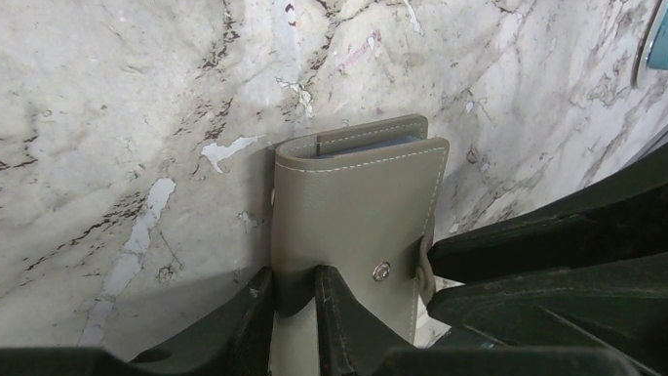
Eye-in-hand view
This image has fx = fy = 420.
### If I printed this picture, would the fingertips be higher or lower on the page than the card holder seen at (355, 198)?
lower

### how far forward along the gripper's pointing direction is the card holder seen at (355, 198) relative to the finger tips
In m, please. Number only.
0.014

